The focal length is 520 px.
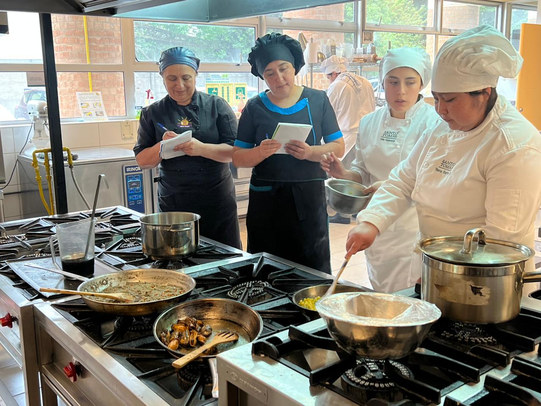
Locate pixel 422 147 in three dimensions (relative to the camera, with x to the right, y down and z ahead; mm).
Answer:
(500, -182, 1715)

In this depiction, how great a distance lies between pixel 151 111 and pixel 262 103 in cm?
58

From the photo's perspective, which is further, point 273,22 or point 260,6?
point 273,22

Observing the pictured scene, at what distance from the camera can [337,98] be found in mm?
5262

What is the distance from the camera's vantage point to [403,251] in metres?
2.37

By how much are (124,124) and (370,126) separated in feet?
9.95

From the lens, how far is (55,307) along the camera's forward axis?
1.46 m

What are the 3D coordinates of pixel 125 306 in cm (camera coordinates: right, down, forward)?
(-36, 25, 128)

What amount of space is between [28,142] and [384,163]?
326cm

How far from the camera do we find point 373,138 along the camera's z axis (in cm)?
248

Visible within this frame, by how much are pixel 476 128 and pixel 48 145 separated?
3.78 meters

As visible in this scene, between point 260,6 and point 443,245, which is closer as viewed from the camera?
point 443,245

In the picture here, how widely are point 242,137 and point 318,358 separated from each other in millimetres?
1668

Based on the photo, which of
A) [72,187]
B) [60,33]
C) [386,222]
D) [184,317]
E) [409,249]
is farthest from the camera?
[60,33]

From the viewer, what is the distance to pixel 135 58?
16.6 ft

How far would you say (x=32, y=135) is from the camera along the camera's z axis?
172 inches

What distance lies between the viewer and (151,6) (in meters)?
1.83

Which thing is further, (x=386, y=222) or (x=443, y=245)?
(x=386, y=222)

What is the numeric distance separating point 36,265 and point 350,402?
1.37 meters

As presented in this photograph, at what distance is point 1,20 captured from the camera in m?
2.75

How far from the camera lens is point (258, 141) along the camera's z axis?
2.51 m

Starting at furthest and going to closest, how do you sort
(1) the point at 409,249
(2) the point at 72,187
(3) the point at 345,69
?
(3) the point at 345,69 > (2) the point at 72,187 > (1) the point at 409,249

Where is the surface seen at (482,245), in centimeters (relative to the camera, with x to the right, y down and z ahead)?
(45, 9, 110)
